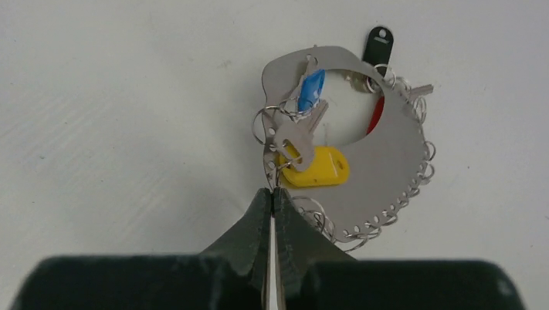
### Of the spot at pixel [144, 130] and the spot at pixel [395, 121], which lies nearer to the camera?
A. the spot at pixel [144, 130]
B. the spot at pixel [395, 121]
A

### Roughly how far is the spot at pixel [395, 121] from the spot at pixel [144, 130] in the actual scene?
A. 182 mm
B. 97 mm
A

### Can you measure the spot at pixel [208, 112] to the spot at pixel [445, 141]?
A. 203 mm
B. 328 mm
A

### I want to know how far the spot at pixel [208, 112] is from the camera.
A. 1984 mm
B. 474 mm
C. 970 mm
D. 232 mm
D

### Find the distance between the spot at pixel [432, 229] and the camera.
A. 619 mm
B. 406 mm
C. 267 mm
C

